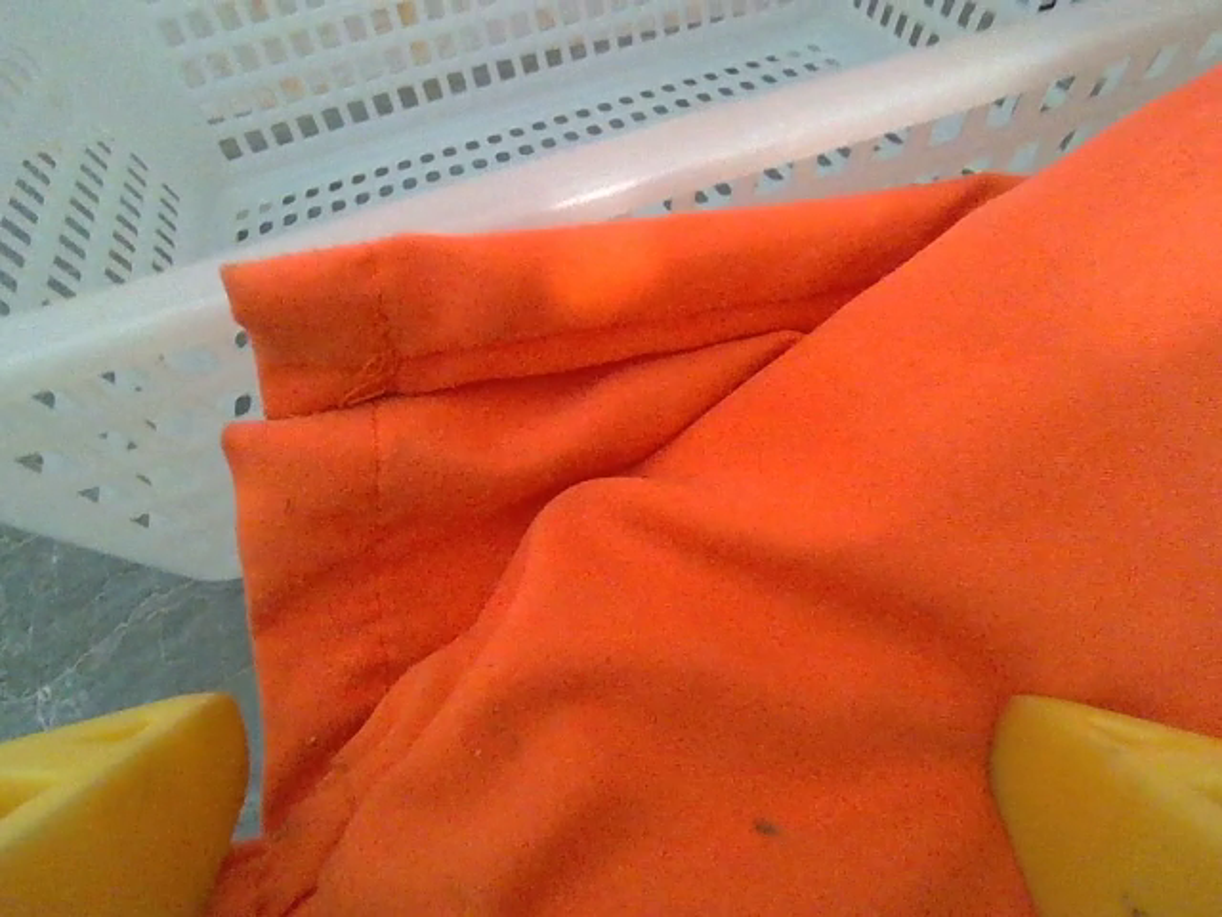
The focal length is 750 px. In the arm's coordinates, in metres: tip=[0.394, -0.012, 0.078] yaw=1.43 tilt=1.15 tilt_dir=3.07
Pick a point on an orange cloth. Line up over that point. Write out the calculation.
Orange cloth: pixel (764, 575)
Spot straight below the gripper: (621, 733)
Gap right in the image ≈ 0.019 m
Gap up in the image ≈ 0.014 m
Image right, in the arm's axes = (cos(yaw), sin(yaw)) = (cos(1.43), sin(1.43)) = (0.140, 0.990)
Image up, in the arm's axes = (-sin(yaw), cos(yaw)) = (-0.990, 0.140)
Move = gap right * image right + gap up * image up = 0.019 * (0.140, 0.990) + 0.014 * (-0.990, 0.140) = (-0.011, 0.021) m
Goal = tip + move = (0.394, -0.012) + (-0.011, 0.021) = (0.383, 0.009) m
Distance to move = sqrt((-0.011)^2 + 0.021^2) = 0.024 m
Lined up to begin with (within 0.02 m)? 0.024 >= 0.02, so no
